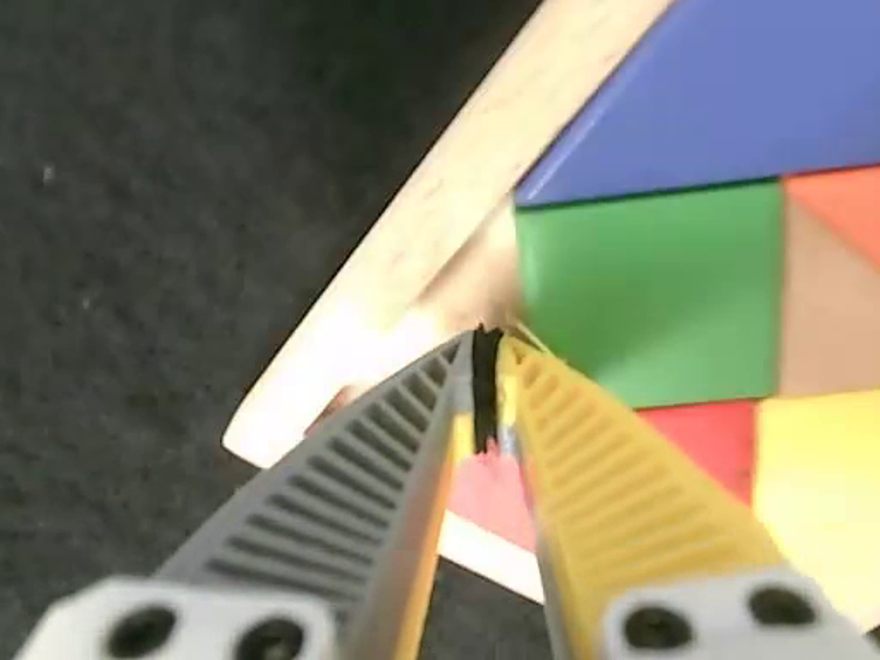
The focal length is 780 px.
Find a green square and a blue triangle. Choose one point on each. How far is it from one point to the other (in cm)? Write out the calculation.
Green square: pixel (652, 291), depth ~ 11.1 cm
Blue triangle: pixel (789, 62), depth ~ 9.6 cm
Gap in the image plane ~ 3.2 cm
Depth gap = 11.1 - 9.6 = 1.5 cm
Total distance = sqrt(gap in the image plane**2 + depth gap**2) = sqrt(3.2**2 + 1.5**2) = 3.5 cm
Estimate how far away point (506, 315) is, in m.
0.12
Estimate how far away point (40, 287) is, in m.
0.12
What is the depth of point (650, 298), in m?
0.11
